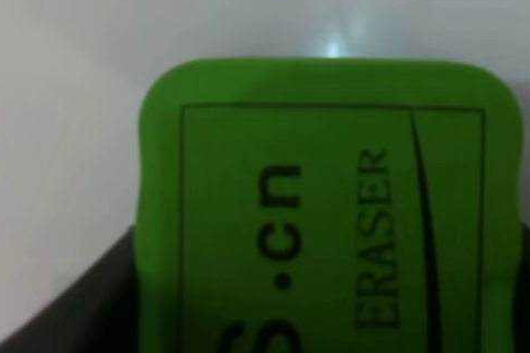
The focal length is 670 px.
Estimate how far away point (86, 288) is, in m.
0.091
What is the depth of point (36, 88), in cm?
13.4
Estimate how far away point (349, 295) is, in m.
0.094
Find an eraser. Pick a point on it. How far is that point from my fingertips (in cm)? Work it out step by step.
Where the fingertips would meet: pixel (321, 257), depth ≈ 12.0 cm
Eraser: pixel (332, 200), depth ≈ 9.4 cm
Forward = object depth − fingertip depth = 9.4 − 12.0 = -2.6 cm
Right of the fingertips ≈ 0.1 cm
Down from the fingertips ≈ -1.4 cm
Total distance = √(forward² + right² + down²) = √((-2.6)² + 0.1² + (-1.4)²) = 3.0 cm
